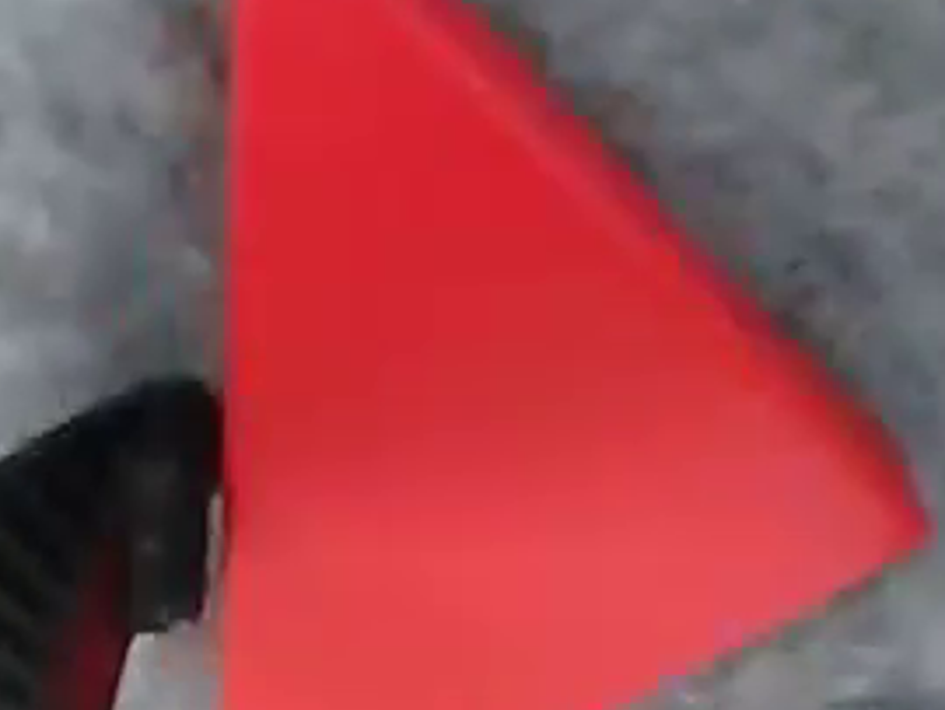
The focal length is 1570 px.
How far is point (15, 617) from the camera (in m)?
0.097
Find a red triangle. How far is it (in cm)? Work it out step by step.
Location: (495, 421)
Endpoints: (226, 358), (814, 367)
Size in the image = √((814 − 226)² + (367 − 358)²) = 588 px
True size ≈ 4.1 cm
Distance = focal length × true size ÷ size in the image = 1570 × 4.1 ÷ 588 = 10.9 cm
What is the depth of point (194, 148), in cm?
10.8
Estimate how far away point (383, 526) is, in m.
0.116
